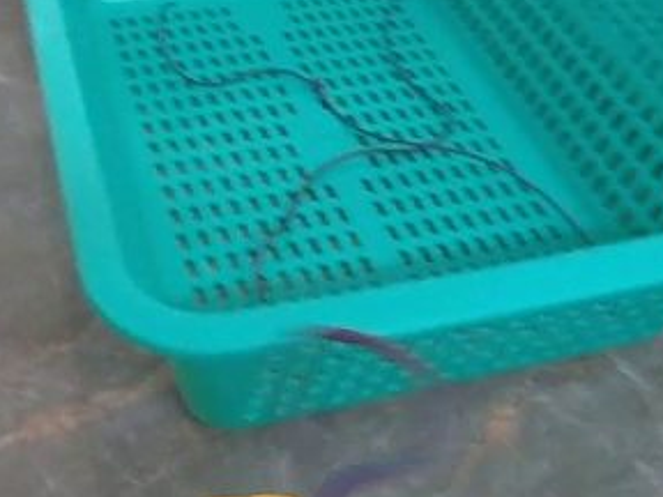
**How much distance separates the camera from the spot at pixel [643, 334]? Report lengths in cm.**
37 centimeters

**I need to know which of the spot at pixel [242, 350] and the spot at pixel [417, 217] is farther from the camera.**
the spot at pixel [417, 217]

**Depth estimate for the spot at pixel [224, 86], please. Report lengths in cm.**
45 centimeters

**Range to the spot at pixel [578, 33]? Report lengths in cm.**
42 centimeters

**Depth estimate for the spot at pixel [484, 187], please. Report lengths in cm.**
43 centimeters

**Need depth of the spot at pixel [530, 222] from the camera. Report lengths in cm.**
41 centimeters

**I need the actual distance from the spot at pixel [417, 217] to the spot at pixel [530, 222], not the on-screen one. Report lengths in cm.**
5 centimeters

**Distance of the spot at pixel [484, 187] relative to the spot at pixel [242, 350]? Report lengths in cm.**
23 centimeters

